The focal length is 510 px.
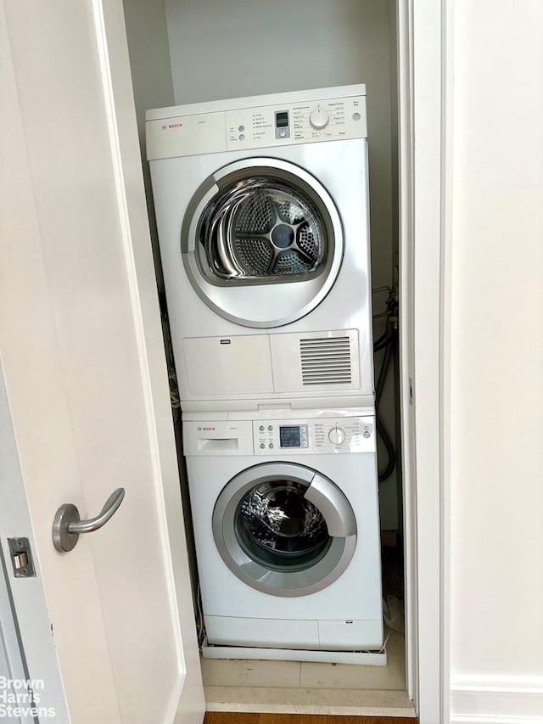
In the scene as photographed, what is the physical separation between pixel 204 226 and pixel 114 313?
23.8 inches

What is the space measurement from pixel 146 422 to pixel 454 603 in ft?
3.18

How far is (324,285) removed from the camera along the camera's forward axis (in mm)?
1465

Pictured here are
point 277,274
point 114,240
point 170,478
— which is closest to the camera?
point 114,240

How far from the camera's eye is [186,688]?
1.35 m

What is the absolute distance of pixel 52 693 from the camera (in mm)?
749

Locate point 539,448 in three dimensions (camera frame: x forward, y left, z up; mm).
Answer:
(1282, -668, -216)

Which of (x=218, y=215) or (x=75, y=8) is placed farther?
(x=218, y=215)

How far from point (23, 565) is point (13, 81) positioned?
668mm

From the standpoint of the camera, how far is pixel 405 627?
1489 mm

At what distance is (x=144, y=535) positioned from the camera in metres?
1.14

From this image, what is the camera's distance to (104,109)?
1027 millimetres

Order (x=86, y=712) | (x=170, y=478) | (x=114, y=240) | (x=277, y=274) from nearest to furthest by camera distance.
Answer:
(x=86, y=712) < (x=114, y=240) < (x=170, y=478) < (x=277, y=274)

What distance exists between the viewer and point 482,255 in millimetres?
1208

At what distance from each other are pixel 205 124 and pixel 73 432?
98cm

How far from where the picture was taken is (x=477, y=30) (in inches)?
43.3

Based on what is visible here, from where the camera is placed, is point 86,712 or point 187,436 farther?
point 187,436

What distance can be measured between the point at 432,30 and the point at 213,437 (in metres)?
1.19

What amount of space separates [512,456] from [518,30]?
97 centimetres

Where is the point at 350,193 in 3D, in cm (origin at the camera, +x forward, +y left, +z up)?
(141, -22, 46)

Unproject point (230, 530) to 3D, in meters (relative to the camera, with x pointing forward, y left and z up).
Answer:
(1.67, 0.13, -0.55)

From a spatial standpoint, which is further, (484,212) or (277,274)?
(277,274)

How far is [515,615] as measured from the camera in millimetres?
1391
